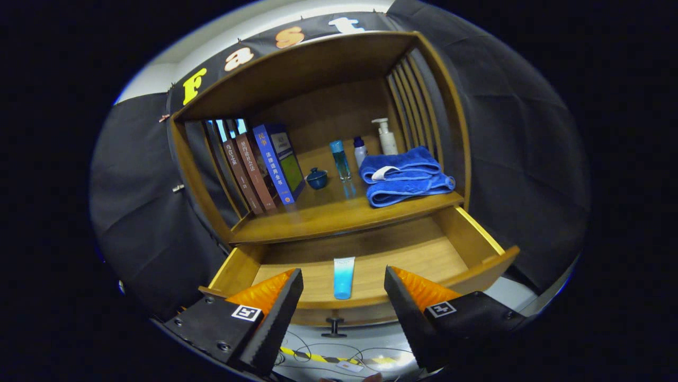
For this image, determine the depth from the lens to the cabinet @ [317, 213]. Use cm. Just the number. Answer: 38.4
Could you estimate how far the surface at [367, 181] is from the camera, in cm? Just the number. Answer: 33.9
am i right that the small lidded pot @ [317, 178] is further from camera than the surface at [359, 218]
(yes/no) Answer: yes
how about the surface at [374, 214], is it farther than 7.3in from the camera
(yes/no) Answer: yes
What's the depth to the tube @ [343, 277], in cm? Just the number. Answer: 31.0
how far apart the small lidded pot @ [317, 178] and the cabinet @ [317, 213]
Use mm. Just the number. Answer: 159
